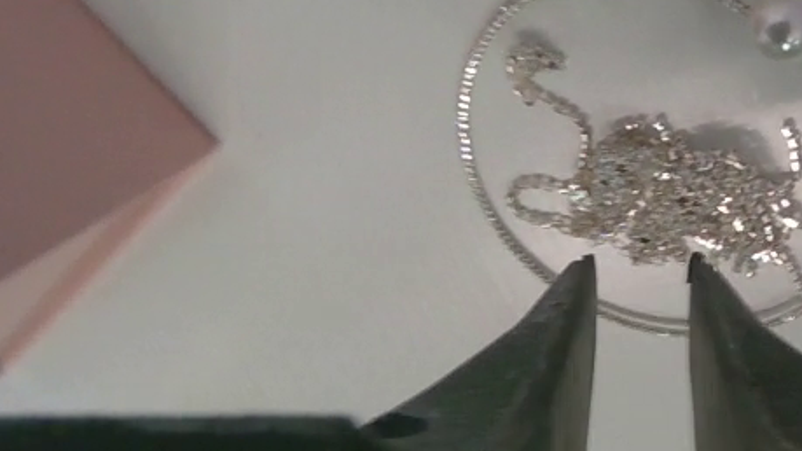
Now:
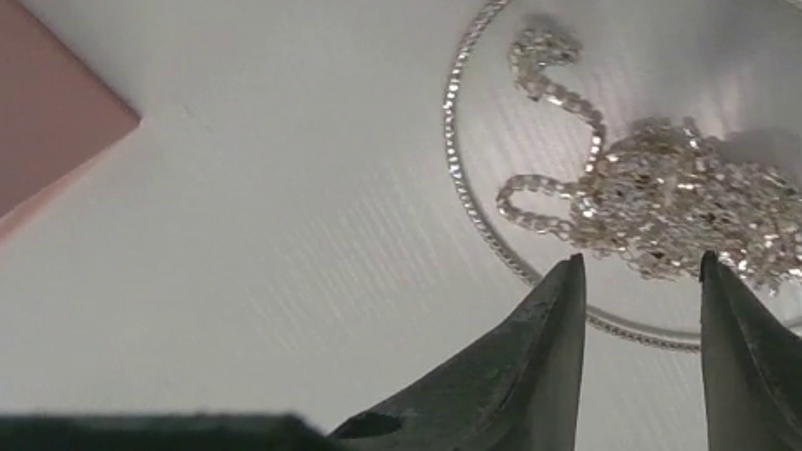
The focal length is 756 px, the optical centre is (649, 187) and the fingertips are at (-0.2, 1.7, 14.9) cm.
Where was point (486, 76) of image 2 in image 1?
[489, 87]
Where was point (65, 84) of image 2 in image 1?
[159, 115]
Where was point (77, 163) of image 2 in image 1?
[166, 178]
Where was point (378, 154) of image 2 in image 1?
[407, 164]
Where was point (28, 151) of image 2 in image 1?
[127, 167]
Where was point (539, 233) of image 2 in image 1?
[543, 228]
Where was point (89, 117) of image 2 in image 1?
[176, 143]
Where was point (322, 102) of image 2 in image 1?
[360, 120]
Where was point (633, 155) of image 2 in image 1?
[616, 149]
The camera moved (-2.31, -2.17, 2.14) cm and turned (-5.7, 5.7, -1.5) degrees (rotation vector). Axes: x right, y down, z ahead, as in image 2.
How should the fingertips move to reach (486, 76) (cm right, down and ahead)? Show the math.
Match in image 1: (489, 87)
Lens distortion: small
Without the rotation = (489, 87) rotated by (5.7, -5.7, 1.5) degrees = (408, 0)
Shift in x = 408 - 486 = -78 px
Pixels from centre = 408 - 649 = -241 px
Depth = (focal length * move right - pixels from centre * move ahead) / shift = (756 * (-2.31) - (-241) * 2.14) / (-78) = (-1746.36 - (-515.74)) / (-78) = -1230.62 / (-78) = 15.8 cm
Right of the camera = (x - centre x) * depth / focal length = (486 - 649) * 15.8 / 756 = -3.4 cm
Down from the camera = (y - centre y) * depth / focal length = (76 - 187) * 15.8 / 756 = -2.3 cm
From the fingertips = (right, down, depth) - fingertips = (-3.4, -2.3, 15.8) - (-0.2, 1.7, 14.9) = (-3.2, -4.0, 0.9) cm
Would the fingertips close on that exact spot? no
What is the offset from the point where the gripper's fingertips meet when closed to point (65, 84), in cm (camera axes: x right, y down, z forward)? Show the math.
Match in image 1: (159, 115)
Lens distortion: small
Without the rotation = (159, 115) rotated by (5.7, -5.7, 1.5) degrees = (38, 15)
Shift in y = 15 - 84 = -69 px
Pixels from centre = 15 - 187 = -172 px
Depth = (focal length * move down - pixels from centre * move ahead) / shift = (756 * (-2.17) - (-172) * 2.14) / (-69) = (-1640.52 - (-368.08)) / (-69) = -1272.44 / (-69) = 18.4 cm
Right of the camera ≈ -14.4 cm
Down from the camera ≈ -2.5 cm
From the fingertips = (right, down, depth) - fingertips = (-14.4, -2.5, 18.4) - (-0.2, 1.7, 14.9) = (-14.2, -4.2, 3.5) cm
Would the fingertips close on that exact spot? no
